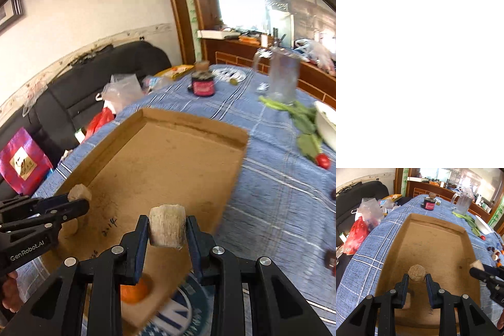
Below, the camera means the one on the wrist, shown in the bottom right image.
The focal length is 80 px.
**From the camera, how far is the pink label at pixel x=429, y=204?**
326 mm

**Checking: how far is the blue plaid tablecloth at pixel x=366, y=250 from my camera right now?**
162 mm

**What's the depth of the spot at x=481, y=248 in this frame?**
273 mm

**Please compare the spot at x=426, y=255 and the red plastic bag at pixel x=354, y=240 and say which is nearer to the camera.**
The spot at x=426, y=255

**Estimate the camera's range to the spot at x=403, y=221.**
250 mm

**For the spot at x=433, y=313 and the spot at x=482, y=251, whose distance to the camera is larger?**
The spot at x=482, y=251

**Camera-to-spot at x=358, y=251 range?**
158 mm

